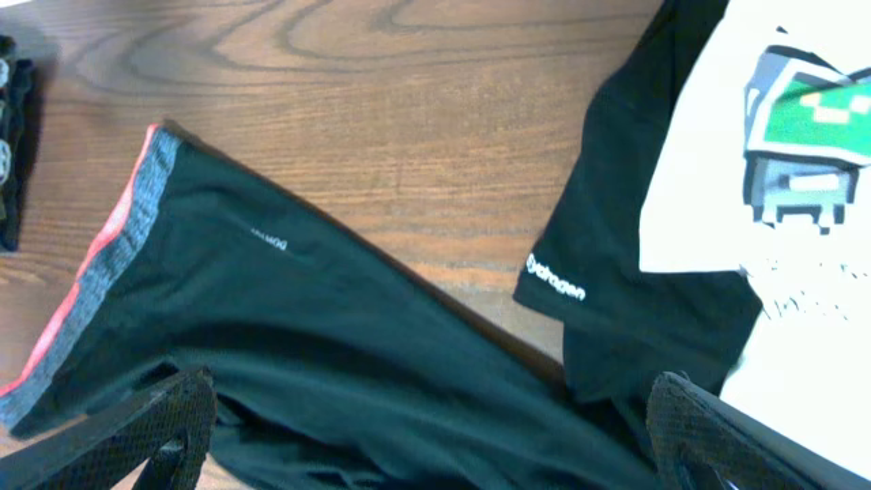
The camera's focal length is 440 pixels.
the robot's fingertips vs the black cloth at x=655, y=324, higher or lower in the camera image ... lower
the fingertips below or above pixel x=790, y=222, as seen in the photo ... below
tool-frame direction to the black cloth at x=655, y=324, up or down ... down
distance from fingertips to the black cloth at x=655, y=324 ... 0.255 m
